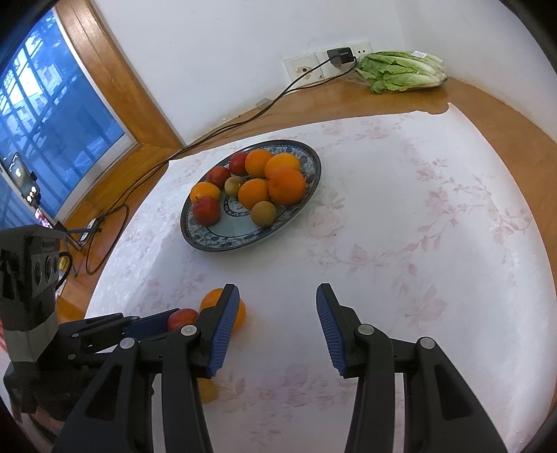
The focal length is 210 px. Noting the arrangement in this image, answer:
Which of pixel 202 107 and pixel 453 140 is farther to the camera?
pixel 202 107

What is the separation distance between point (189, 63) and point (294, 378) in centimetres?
59.7

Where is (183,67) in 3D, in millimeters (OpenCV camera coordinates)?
(-226, -397, 358)

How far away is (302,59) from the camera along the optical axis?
0.411 meters

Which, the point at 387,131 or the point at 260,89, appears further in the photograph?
the point at 260,89

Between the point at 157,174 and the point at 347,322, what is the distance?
1.790 feet

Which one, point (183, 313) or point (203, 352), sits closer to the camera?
point (203, 352)

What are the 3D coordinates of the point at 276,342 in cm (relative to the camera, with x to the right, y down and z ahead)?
(-0.2, 7.8, 14.1)

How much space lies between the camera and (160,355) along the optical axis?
6.4 centimetres

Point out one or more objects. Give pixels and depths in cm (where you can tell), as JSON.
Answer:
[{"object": "white wall socket plates", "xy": [313, 62], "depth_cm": 42.0}, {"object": "curved wooden table", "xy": [493, 104]}]

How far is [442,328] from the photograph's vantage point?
0.101 m

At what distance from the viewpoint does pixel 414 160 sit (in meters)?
0.188

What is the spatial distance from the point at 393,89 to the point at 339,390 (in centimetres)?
47.7

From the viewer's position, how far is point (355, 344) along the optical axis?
0.236 ft

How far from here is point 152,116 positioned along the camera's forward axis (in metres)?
0.406

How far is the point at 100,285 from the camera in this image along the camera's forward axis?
0.272 metres

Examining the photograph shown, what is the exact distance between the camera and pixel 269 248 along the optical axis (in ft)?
0.635

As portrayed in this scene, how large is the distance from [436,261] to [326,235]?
95mm
